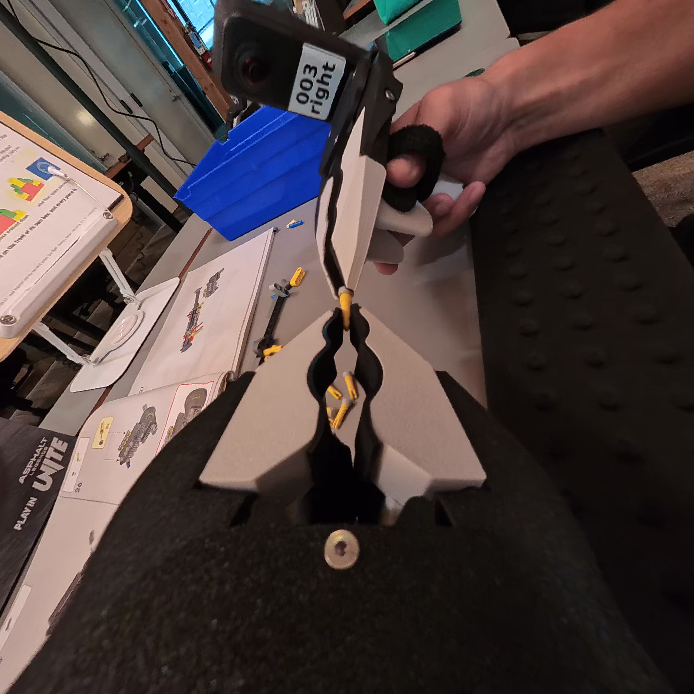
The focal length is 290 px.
how much farther pixel [629, 285] is than pixel [208, 501] (centimeters): 8.9
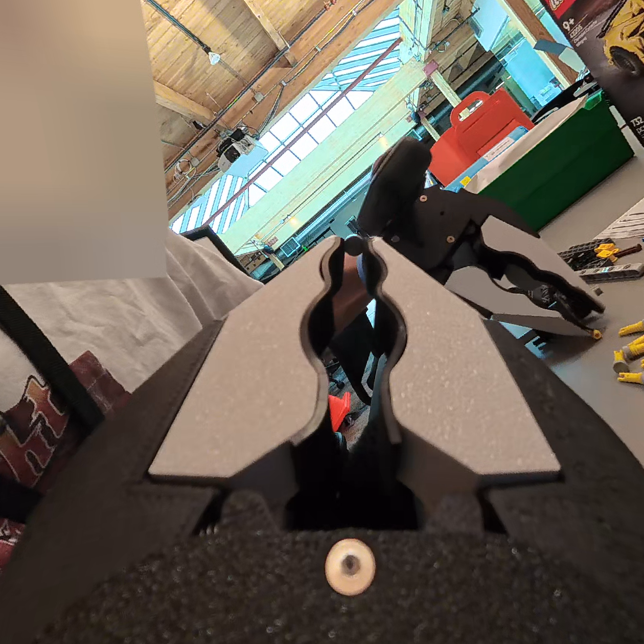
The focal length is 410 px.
how much farther pixel [414, 348] is than pixel [291, 564] (centimeters): 3.3
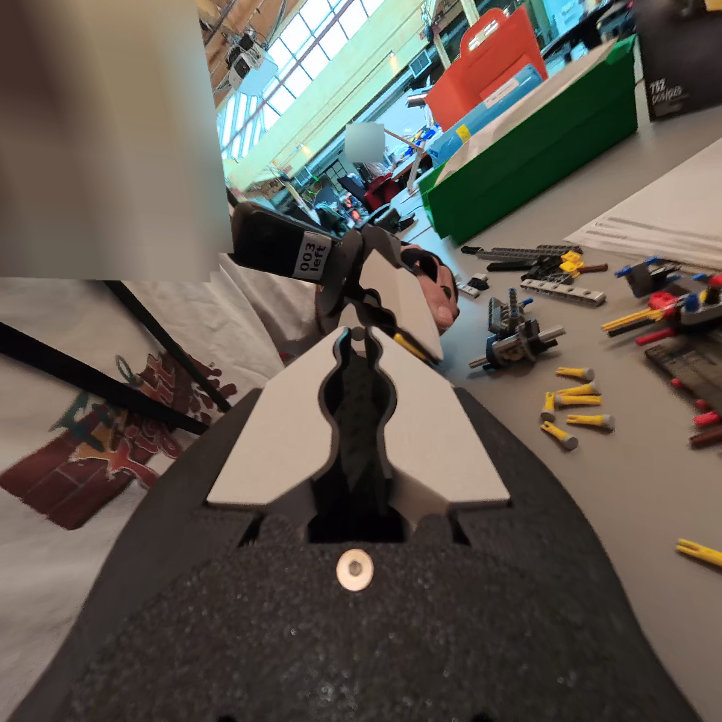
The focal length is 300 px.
how much farther pixel [404, 37] is than pixel [712, 197] (centimeters): 465.4
